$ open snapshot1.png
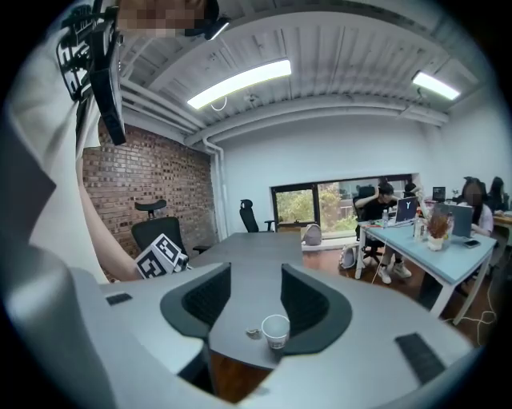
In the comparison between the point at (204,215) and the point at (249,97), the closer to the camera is the point at (249,97).
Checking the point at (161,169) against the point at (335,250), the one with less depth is the point at (161,169).
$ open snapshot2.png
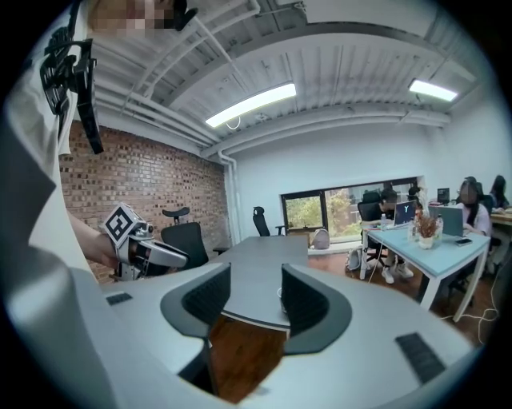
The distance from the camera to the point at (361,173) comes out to 1.89 m.
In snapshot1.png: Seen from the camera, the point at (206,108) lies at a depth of 1.76 m.
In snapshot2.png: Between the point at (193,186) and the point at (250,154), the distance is 1.43 m.
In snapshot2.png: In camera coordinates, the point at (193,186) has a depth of 2.06 m.
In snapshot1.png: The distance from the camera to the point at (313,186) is 2.20 m.
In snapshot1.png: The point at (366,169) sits 1.76 m from the camera.
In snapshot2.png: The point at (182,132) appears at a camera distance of 1.65 m.
